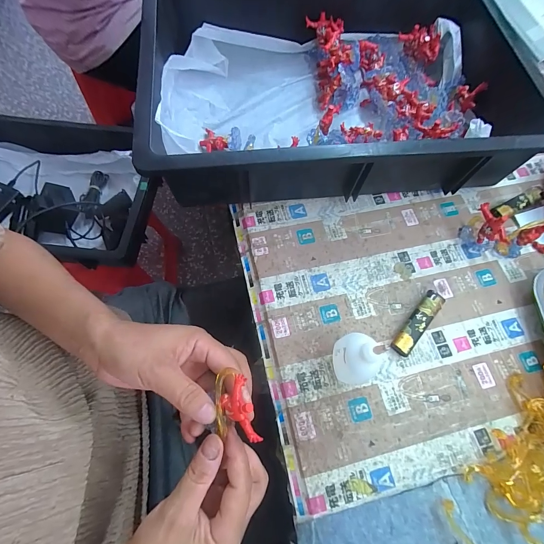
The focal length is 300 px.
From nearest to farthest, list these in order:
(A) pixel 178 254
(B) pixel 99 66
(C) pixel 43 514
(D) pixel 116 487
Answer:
(C) pixel 43 514 → (D) pixel 116 487 → (B) pixel 99 66 → (A) pixel 178 254

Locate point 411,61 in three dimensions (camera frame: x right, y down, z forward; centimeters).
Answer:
(21.2, -31.8, 44.6)

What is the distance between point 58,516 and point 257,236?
0.994 feet

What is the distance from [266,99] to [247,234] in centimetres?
21.2

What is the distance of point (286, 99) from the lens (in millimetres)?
420

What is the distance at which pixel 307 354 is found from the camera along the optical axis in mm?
301

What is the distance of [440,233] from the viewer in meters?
0.362

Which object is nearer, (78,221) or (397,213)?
(397,213)

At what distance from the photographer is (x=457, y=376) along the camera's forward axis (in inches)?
11.75

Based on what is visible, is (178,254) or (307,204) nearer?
(307,204)

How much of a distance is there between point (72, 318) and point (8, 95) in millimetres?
1871

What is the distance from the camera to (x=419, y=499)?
256mm

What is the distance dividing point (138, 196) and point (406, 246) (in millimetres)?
498

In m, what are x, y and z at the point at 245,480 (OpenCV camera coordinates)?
(-0.020, 0.160, 0.225)

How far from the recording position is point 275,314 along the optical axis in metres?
0.315

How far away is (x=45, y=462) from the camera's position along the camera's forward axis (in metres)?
0.227

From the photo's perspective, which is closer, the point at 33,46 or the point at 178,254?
the point at 178,254

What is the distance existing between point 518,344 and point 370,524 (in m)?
0.236

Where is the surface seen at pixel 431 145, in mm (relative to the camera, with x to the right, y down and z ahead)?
(157, -125, 291)

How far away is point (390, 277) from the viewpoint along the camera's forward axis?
33.7cm

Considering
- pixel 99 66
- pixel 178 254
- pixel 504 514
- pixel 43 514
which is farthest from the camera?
pixel 178 254

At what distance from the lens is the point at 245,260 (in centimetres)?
34.6

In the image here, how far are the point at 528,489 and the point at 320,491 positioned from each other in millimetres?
175
